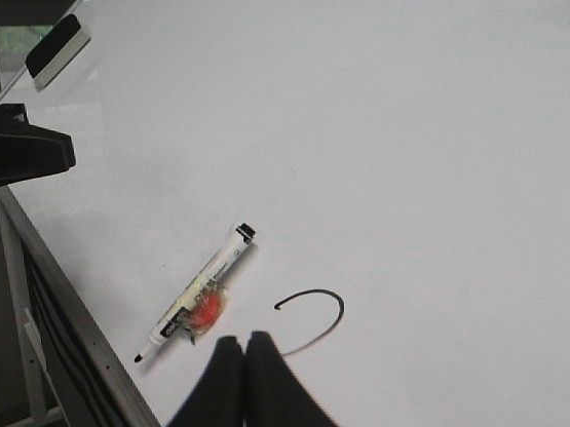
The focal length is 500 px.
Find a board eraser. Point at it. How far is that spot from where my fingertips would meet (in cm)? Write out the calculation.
Where the fingertips would meet: at (248, 372), depth ~ 11.7 cm
Board eraser: at (64, 41), depth ~ 74.6 cm
Forward = object depth - fingertip depth = 74.6 - 11.7 = 62.9 cm
Right of the fingertips ~ -26.7 cm
Down from the fingertips ~ -31.8 cm
Total distance = sqrt(forward**2 + right**2 + down**2) = sqrt(62.9**2 + (-26.7)**2 + (-31.8)**2) = 75.4 cm
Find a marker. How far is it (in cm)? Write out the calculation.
Pixel: (239, 238)
Edges: (138, 361), (250, 227)
Apparent span = sqrt((250 - 138)**2 + (361 - 227)**2) = 175 px
Real span ~ 13.3 cm
Depth = focal length * real span / apparent span = 500 * 13.3 / 175 = 38.0 cm
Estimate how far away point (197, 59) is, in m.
0.567
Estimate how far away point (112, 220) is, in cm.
51.7
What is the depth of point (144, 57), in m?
0.633
